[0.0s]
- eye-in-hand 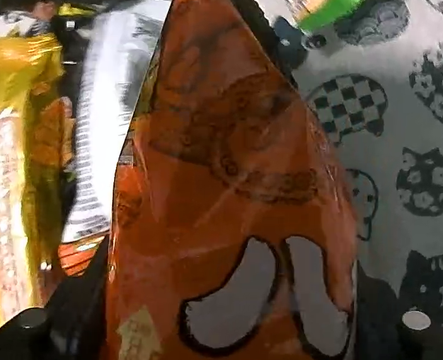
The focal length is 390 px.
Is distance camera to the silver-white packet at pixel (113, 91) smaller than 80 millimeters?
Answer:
no
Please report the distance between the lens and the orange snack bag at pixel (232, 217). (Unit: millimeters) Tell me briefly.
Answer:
About 76 millimeters from the camera.
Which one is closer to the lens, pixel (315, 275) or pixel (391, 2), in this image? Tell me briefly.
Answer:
Pixel (315, 275).
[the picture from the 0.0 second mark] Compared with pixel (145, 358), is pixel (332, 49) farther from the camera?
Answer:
yes
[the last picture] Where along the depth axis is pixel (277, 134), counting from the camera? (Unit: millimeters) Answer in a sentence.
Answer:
That's 80 millimeters.
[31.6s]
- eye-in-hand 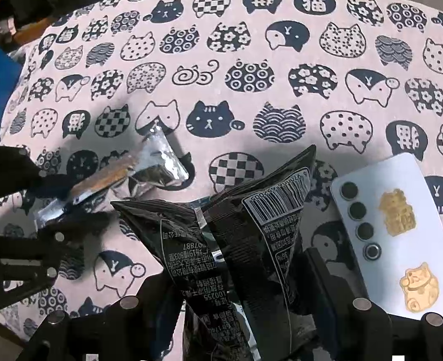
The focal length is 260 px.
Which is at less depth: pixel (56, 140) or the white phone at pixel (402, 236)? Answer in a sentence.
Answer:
It looks like the white phone at pixel (402, 236) is nearer.
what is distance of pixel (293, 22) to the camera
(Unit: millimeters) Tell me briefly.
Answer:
Close to 197 millimeters.
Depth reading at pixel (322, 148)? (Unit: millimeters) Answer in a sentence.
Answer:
The camera is 177 millimeters from pixel (322, 148).
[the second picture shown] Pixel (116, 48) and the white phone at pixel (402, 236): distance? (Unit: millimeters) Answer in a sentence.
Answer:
My estimate is 316 millimeters.
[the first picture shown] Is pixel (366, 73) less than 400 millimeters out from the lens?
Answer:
yes
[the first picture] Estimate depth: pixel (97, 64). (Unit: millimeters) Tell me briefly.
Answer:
160 millimeters.
